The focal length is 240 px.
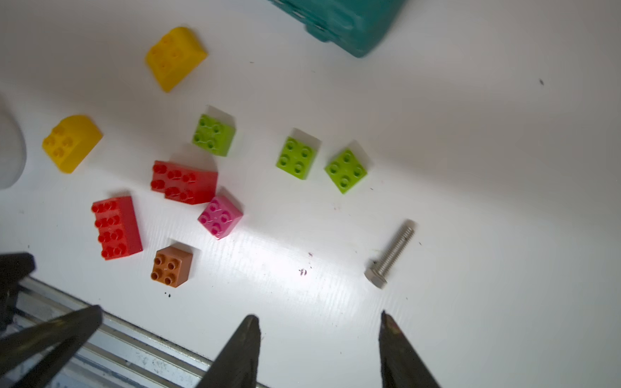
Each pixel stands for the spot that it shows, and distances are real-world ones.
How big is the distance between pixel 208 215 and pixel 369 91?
0.683 ft

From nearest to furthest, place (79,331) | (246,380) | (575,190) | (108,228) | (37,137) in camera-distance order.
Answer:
1. (246,380)
2. (79,331)
3. (575,190)
4. (108,228)
5. (37,137)

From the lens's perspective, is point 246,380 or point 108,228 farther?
point 108,228

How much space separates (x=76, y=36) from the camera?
11.22 inches

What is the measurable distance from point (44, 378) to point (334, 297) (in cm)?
21.7

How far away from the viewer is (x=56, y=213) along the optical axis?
11.77 inches

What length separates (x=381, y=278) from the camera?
0.808ft

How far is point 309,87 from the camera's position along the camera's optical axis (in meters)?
0.254

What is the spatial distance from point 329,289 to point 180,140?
0.754 feet

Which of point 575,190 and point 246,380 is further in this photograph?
point 575,190

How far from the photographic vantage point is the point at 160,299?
287mm

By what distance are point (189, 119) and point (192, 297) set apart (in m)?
0.193

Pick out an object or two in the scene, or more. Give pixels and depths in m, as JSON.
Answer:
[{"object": "green squares", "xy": [346, 170], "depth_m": 0.235}, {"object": "bolt", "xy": [388, 254], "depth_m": 0.250}]

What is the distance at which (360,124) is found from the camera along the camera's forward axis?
0.250 metres

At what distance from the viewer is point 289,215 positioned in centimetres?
26.3

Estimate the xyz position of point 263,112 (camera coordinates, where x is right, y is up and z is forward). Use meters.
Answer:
(-0.051, 0.083, 0.262)

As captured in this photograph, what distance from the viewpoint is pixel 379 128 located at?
0.247 m

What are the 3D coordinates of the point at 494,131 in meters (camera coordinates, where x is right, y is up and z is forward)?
(0.184, 0.058, 0.234)
